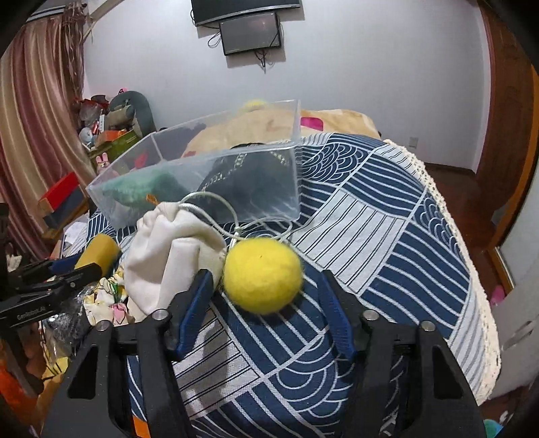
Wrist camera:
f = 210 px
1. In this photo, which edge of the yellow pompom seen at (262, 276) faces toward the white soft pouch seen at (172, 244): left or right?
left
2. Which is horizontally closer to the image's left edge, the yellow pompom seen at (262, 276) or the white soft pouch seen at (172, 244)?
the white soft pouch
